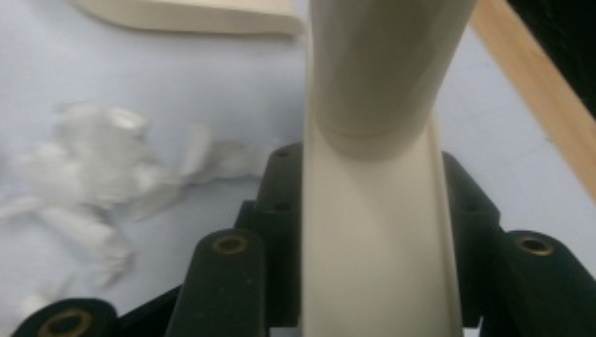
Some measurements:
1. Which one is deeper in the image, point (364, 246) or point (66, 177)?
[a] point (364, 246) [b] point (66, 177)
[b]
2. distance camera point (0, 0)
[a] 10.7 centimeters [b] 15.8 centimeters
[b]
3. I want the one farther from the camera, point (310, 243) or point (511, 22).
[a] point (310, 243) [b] point (511, 22)
[b]
4. Point (240, 61) from point (364, 246), distance?
[a] 12.8 centimeters [b] 18.4 centimeters
[a]
5. What's the z-distance of point (240, 61) from the camera?
[a] 18.4 centimeters [b] 12.9 centimeters
[a]
6. In this photo, does point (581, 130) lie less than 20 centimeters from the point the shot was taken from?
[a] No [b] Yes
[a]
7. Estimate, in the real 3D scene, the distance from point (511, 22) to point (310, 243).
[a] 59.8 centimeters [b] 112.1 centimeters [c] 31.9 centimeters
[c]
